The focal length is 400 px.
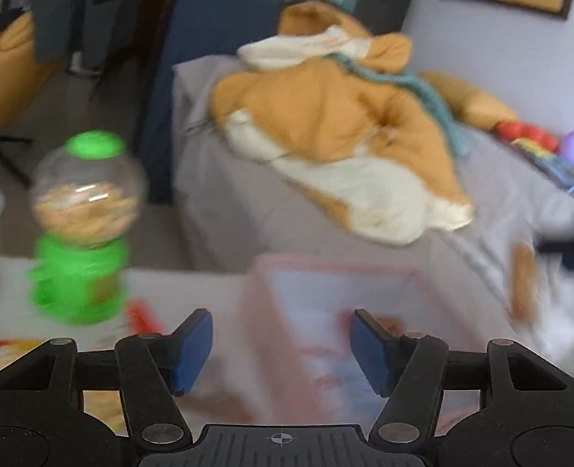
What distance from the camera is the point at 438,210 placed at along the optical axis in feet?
3.06

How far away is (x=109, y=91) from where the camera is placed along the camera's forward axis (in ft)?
8.98

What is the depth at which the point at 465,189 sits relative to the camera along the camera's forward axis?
103.7 cm

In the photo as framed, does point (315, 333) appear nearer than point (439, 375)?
No

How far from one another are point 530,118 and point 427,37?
63.5 centimetres

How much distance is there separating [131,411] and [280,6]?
5.027ft

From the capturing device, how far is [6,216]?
1140 millimetres

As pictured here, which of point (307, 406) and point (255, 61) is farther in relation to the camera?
point (255, 61)

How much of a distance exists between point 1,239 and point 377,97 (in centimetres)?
123.5

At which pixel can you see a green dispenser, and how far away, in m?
[84, 231], 0.261 m

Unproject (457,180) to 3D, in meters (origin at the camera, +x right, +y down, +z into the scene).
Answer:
(0.481, -0.145, 1.051)

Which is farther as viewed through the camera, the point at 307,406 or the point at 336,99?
the point at 336,99

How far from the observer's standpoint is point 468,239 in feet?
3.25

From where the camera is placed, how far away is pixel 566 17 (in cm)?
92.4

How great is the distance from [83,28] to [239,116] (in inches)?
23.18

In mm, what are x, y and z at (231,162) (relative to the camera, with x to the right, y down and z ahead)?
(-142, -180, 1005)

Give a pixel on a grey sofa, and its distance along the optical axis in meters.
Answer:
[279, 210], 0.825 meters

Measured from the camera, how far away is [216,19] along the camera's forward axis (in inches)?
49.61

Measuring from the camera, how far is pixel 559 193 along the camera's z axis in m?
0.81

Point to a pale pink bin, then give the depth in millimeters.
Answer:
(333, 290), 402 millimeters
